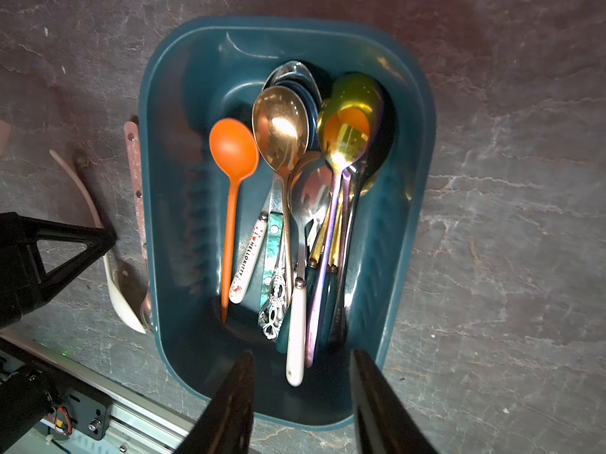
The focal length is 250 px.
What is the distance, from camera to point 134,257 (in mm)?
261

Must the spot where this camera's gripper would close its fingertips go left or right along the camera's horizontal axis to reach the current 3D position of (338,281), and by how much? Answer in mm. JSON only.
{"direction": "right", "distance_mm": 27}

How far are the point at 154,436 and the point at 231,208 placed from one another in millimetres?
321

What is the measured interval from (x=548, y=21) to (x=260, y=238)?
23.4 centimetres

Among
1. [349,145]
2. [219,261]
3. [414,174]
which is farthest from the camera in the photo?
[219,261]

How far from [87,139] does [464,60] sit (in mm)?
314

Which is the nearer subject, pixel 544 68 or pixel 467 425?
pixel 544 68

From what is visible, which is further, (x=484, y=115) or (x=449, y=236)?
(x=449, y=236)

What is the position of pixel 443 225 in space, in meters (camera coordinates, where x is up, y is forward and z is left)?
(0.001, 0.198, -0.109)

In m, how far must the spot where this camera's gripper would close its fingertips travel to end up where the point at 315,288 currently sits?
0.101

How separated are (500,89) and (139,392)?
456mm

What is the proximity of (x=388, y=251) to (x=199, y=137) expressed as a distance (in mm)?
158

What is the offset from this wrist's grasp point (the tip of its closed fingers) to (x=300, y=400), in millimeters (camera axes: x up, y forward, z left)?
(-79, 108, 2)

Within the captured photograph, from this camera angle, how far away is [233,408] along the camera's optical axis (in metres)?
0.073

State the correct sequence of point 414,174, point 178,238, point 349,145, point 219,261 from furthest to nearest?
point 219,261
point 178,238
point 349,145
point 414,174

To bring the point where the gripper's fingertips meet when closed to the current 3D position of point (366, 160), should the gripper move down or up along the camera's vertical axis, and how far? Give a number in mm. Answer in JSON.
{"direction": "up", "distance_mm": 88}

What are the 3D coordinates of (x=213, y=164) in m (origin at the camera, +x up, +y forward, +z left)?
(0.048, 0.209, 0.074)

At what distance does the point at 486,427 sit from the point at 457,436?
2.7 centimetres

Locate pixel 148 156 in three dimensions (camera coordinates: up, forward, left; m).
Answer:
(0.040, 0.153, 0.094)

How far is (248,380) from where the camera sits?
8.9 cm

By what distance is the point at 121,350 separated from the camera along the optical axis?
302 mm

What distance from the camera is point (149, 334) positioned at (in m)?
0.286

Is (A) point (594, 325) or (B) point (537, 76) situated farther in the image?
(A) point (594, 325)

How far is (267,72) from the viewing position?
17.9cm

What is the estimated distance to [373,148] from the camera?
0.158 m

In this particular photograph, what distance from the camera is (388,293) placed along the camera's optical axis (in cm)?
15.6

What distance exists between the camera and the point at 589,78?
158mm
